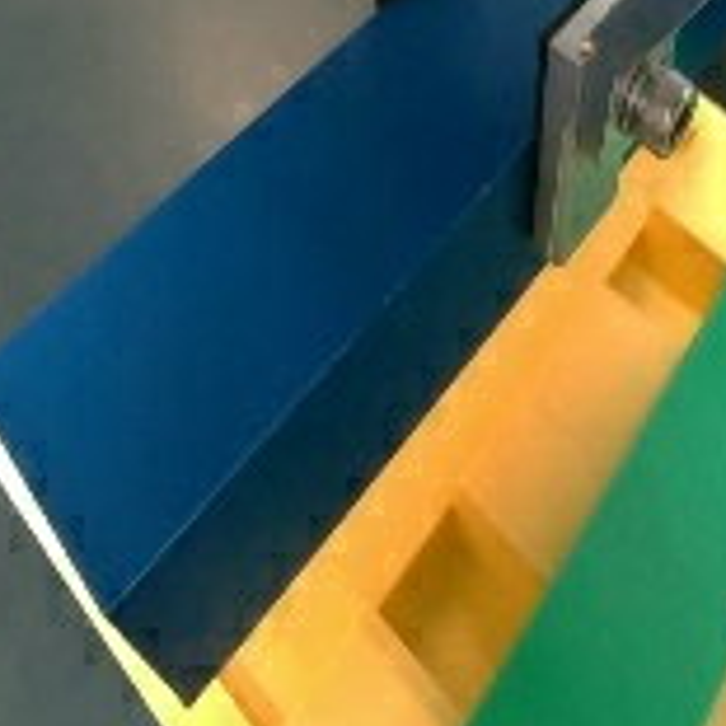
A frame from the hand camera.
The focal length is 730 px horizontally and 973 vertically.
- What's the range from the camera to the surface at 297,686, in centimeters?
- 19cm
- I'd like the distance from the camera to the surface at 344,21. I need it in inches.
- 14in
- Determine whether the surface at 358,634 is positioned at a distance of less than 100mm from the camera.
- nope
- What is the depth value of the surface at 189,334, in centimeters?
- 11cm
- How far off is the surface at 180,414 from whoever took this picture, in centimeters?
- 10cm
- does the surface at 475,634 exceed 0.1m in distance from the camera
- yep
